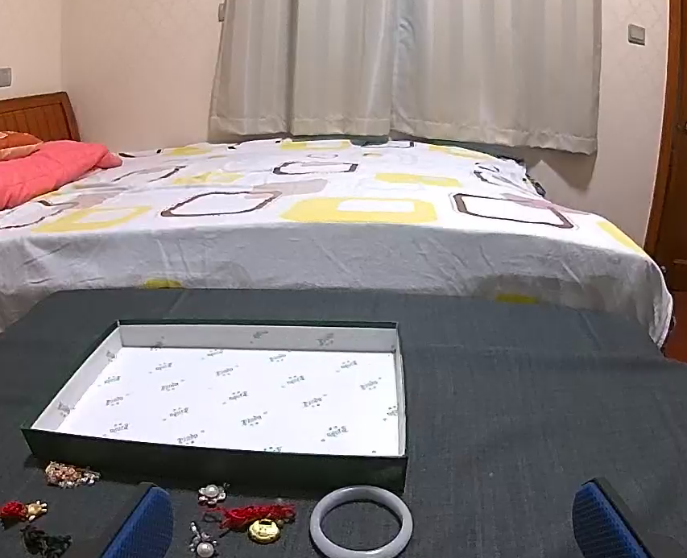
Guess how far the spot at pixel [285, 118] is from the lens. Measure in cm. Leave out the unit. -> 206.4
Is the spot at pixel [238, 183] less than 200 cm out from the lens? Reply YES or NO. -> YES
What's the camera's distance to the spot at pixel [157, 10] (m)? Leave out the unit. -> 1.973
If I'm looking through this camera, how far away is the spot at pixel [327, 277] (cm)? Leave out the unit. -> 75.6
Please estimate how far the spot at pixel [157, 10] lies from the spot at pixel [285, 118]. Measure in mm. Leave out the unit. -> 869
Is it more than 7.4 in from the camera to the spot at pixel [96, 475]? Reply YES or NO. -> YES
